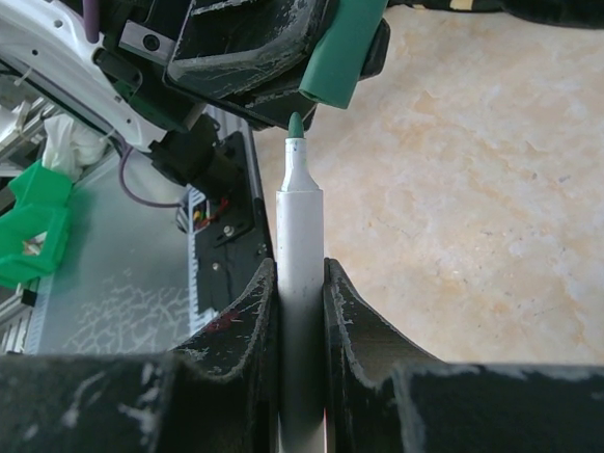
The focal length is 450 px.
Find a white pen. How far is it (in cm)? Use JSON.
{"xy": [300, 224], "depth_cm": 11.5}
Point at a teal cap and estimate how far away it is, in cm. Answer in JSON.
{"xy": [345, 38], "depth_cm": 10.5}
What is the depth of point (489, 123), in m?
0.47
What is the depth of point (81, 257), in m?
0.80
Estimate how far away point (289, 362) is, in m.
0.11
